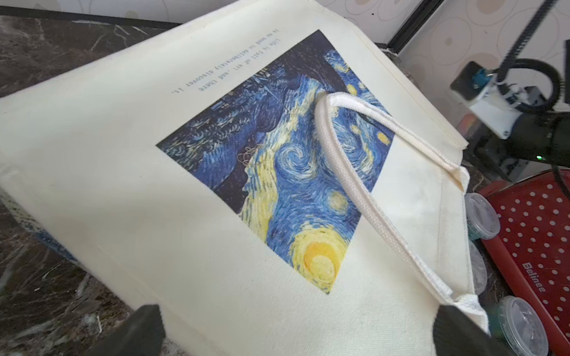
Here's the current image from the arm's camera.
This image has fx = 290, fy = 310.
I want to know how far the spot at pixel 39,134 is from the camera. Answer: Approximately 0.162m
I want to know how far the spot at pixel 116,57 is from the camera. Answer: Approximately 0.200m
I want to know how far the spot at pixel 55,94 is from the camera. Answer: Approximately 0.174m
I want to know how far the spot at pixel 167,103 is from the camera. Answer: Approximately 0.202m
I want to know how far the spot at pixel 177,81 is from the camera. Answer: Approximately 0.214m
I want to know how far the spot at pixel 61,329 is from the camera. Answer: Approximately 0.235m
